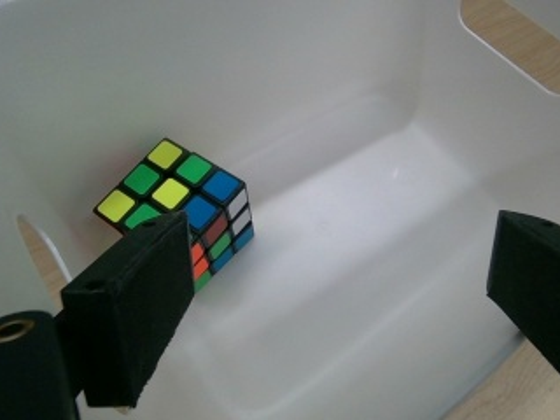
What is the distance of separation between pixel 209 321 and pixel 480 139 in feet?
0.71

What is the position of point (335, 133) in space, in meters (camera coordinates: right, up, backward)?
(0.043, 0.058, -0.288)

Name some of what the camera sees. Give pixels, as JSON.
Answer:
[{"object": "puzzle cube", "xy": [181, 205]}]

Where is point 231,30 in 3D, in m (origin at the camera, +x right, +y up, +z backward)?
(-0.025, 0.094, -0.200)

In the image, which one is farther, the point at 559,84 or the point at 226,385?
the point at 559,84

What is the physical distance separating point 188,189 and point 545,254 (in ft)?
0.54

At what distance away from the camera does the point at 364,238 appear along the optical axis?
254mm

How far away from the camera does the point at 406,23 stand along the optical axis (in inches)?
9.79

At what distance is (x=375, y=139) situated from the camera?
0.29 metres

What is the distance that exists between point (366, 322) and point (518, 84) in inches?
6.59

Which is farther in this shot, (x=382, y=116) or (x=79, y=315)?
(x=382, y=116)

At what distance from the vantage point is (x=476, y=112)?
0.805 ft

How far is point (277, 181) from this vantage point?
0.890ft

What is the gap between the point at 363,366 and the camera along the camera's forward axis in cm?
22.0

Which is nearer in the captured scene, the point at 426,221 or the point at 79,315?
the point at 79,315

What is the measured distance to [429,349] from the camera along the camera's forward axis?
8.81 inches

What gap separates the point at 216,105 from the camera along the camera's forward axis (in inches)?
9.10

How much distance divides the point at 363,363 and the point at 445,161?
0.16 metres
